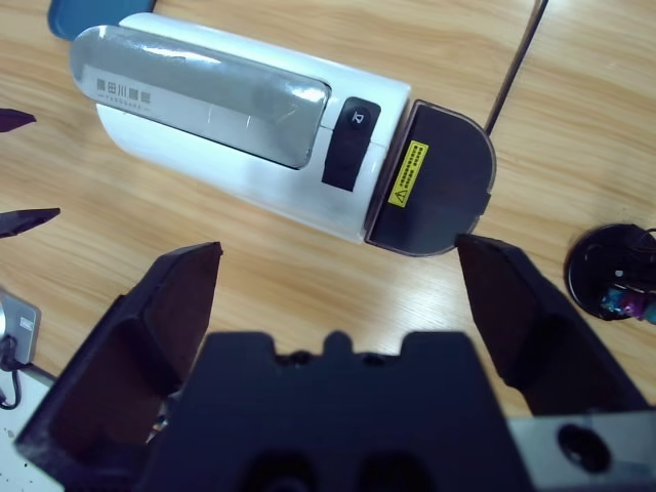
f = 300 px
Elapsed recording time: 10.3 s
If I'm looking through this camera, how far away is the black button seen at [351, 140]?

Around 16.4 cm.

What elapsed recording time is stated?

10.3 s

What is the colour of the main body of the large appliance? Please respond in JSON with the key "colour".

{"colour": "white"}

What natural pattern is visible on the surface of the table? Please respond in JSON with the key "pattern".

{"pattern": "wood grain"}

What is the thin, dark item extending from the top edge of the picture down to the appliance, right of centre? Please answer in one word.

Cable

